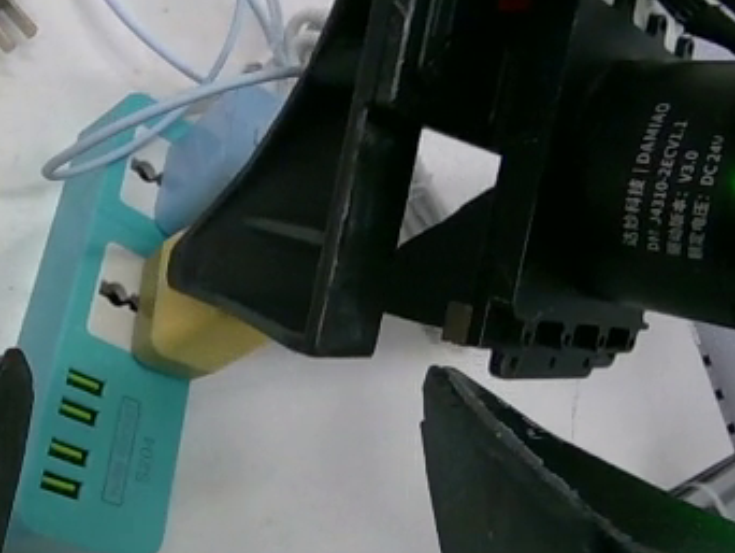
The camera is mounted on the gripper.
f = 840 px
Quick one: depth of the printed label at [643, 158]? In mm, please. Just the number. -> 176
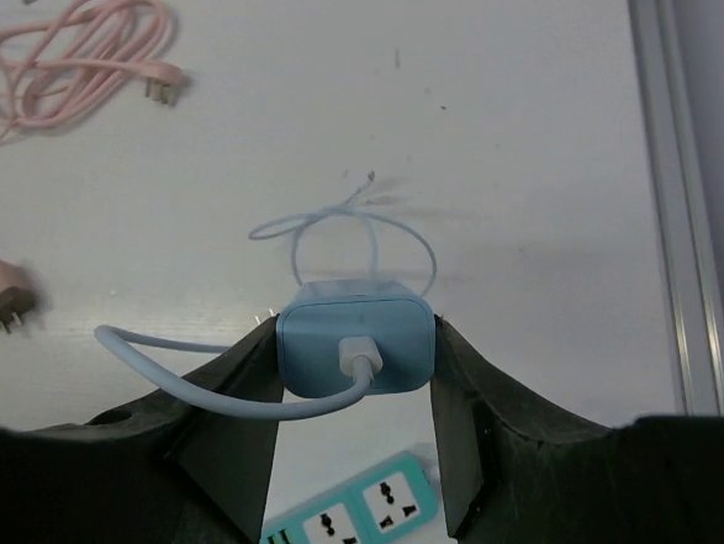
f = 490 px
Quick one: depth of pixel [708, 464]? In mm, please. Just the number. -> 31
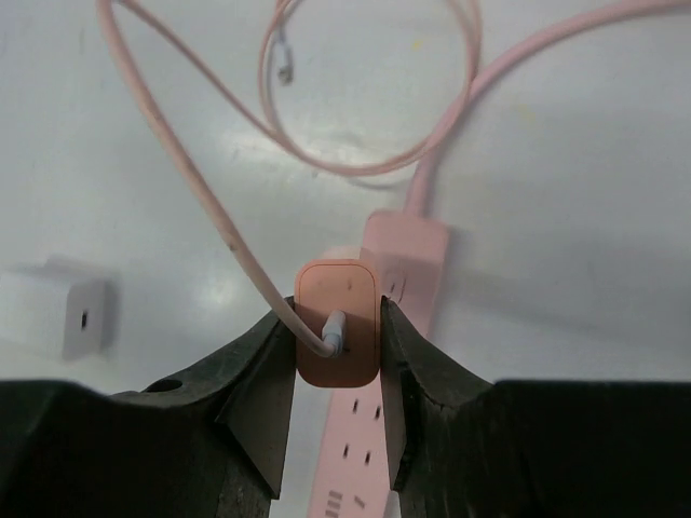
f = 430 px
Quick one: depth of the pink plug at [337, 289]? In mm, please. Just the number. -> 132
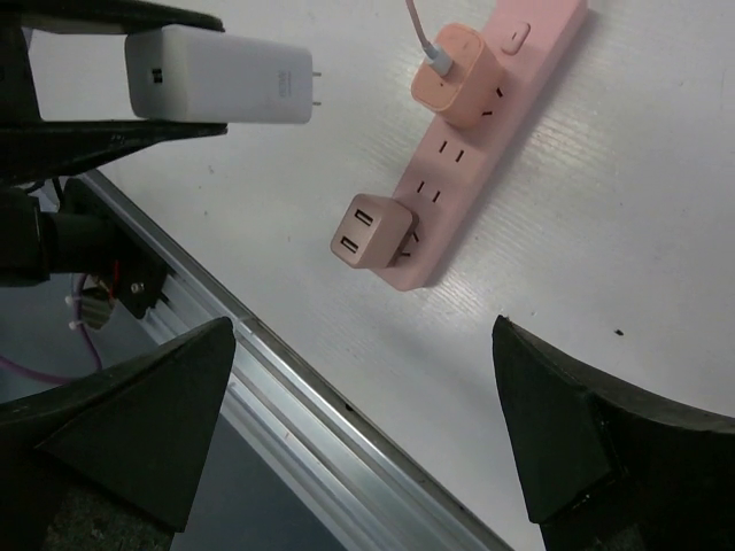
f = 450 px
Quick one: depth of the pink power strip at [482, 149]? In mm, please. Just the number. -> 265
